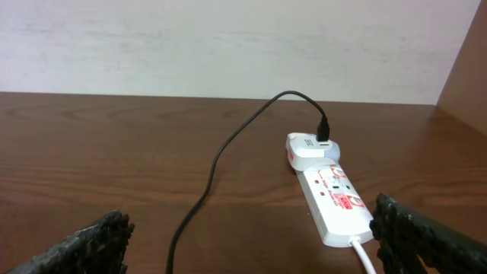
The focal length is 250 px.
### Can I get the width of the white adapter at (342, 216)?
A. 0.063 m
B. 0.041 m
A

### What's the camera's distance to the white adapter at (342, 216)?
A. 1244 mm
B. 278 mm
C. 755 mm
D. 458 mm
B

